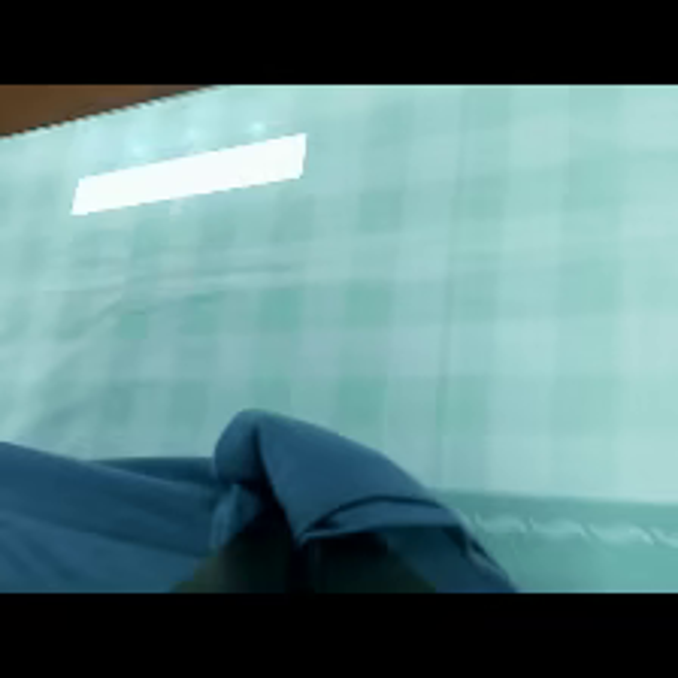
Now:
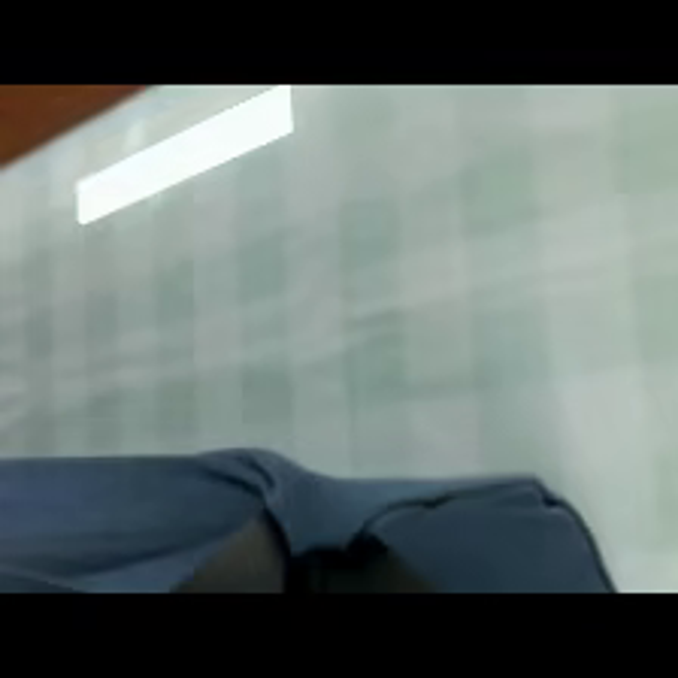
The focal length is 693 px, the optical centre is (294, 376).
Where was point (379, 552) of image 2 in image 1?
on the gripper
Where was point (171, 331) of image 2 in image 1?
[273, 244]
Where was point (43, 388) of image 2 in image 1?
[132, 281]
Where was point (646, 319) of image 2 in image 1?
out of view
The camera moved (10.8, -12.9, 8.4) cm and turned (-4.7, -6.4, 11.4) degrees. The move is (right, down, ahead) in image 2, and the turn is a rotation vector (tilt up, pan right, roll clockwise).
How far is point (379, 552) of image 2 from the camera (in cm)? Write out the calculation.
In image 1: it moves with the camera, so can't triangulate
Depth ≈ 15.1 cm
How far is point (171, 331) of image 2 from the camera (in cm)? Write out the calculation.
In image 1: (273, 244)
Lens distortion: small
Corrected for the turn = (273, 244) rotated by (4.7, 6.4, -11.4) degrees = (318, 183)
Disparity in y = 183 − 331 = -148 px
Pixels from centre = 183 − 376 = -193 px
Depth = (focal length × move down − pixels from centre × move ahead) / disparity = (693 × (-12.9) − (-193) × 8.4) / (-148) = (-8939.7 − (-1621.2)) / (-148) = -7318.5 / (-148) = 49.4 cm
